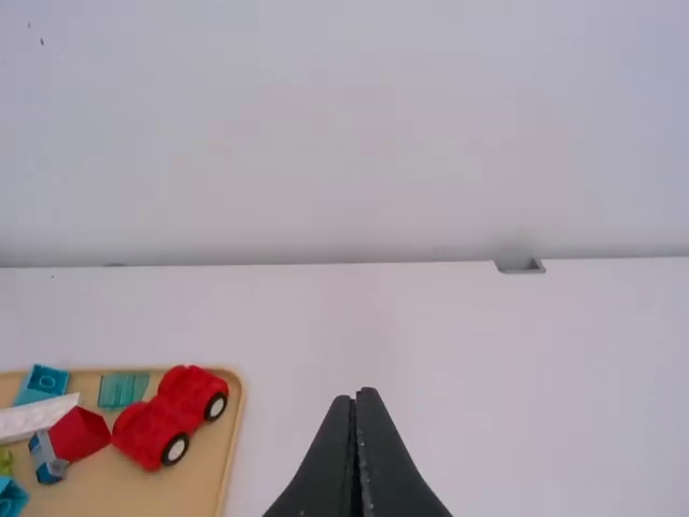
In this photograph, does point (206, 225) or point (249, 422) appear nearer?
point (249, 422)

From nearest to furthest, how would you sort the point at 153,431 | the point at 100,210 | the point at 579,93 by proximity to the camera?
the point at 153,431 → the point at 579,93 → the point at 100,210

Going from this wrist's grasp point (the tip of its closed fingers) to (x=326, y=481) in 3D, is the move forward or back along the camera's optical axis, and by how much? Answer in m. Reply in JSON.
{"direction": "back", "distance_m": 0.037}

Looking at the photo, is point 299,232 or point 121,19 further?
point 299,232

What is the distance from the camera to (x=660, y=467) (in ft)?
1.18

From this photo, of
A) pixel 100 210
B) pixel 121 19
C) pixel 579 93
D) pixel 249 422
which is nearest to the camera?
pixel 249 422

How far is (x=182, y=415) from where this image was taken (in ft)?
1.21

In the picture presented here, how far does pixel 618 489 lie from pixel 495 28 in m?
0.46

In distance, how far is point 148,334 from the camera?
0.48m

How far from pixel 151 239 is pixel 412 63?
1.378 ft

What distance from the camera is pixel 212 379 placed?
1.305ft

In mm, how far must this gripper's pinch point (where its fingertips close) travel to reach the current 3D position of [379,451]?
30

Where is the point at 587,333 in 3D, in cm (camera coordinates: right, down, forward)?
(27.3, 8.3, 48.7)

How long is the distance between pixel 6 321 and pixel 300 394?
37.6cm

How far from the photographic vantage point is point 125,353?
45.8cm

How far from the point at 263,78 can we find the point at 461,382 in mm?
396

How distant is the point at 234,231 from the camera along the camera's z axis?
0.59 metres

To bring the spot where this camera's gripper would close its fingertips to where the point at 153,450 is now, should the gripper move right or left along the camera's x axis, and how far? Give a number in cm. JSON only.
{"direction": "left", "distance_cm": 16.4}

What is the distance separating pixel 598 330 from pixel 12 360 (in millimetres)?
659

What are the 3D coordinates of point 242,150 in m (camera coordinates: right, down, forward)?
(-0.138, -0.140, 0.521)

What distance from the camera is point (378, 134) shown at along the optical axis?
0.51 meters

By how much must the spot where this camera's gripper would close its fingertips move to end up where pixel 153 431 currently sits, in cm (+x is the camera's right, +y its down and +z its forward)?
(-16.9, 10.7, 25.6)

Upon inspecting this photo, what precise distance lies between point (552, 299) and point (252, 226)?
410mm

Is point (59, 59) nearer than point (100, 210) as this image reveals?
Yes

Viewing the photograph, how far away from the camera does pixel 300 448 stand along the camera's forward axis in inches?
14.67

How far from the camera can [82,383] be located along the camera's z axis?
0.42 meters

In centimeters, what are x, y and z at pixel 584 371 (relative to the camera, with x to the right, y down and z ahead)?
(24.4, 11.5, 44.3)
